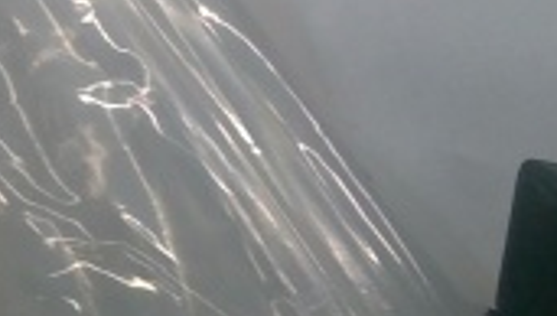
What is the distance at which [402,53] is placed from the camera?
0.14m

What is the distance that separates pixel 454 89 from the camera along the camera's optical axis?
135mm

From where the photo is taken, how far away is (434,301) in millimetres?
121

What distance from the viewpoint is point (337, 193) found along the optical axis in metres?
0.13

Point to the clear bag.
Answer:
(99,180)

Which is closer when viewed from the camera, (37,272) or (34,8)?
(37,272)

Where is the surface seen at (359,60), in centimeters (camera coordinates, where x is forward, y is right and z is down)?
(13.7, 1.4, -1.8)

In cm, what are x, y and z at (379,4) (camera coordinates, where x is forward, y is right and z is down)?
(14.1, 1.8, -2.9)

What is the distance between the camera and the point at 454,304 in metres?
0.12

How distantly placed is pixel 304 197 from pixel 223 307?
0.079ft

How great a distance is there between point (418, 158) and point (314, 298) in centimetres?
3.1

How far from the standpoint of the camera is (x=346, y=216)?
4.95 inches

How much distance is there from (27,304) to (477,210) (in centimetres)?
7.8

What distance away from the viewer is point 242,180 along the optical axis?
0.420 ft

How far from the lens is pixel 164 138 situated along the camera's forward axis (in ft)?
0.43

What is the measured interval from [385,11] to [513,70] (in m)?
0.03
